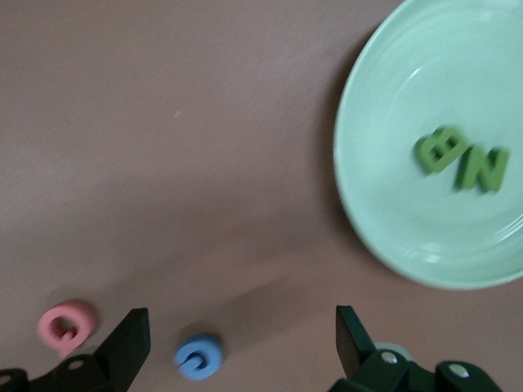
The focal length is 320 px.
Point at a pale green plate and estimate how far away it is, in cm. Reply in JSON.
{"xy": [392, 237], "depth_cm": 21.7}
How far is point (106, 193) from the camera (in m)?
0.207
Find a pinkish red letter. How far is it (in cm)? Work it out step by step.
Position in the image: (65, 325)
Opposite edges: (52, 308), (84, 340)
Span in the image = sqrt((84 - 52)^2 + (340 - 308)^2) = 45 px
Actual span ≈ 3.2 cm
Distance = focal length * actual span / span in the image = 320 * 3.2 / 45 = 22.8 cm
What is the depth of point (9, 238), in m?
0.207
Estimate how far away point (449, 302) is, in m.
0.245
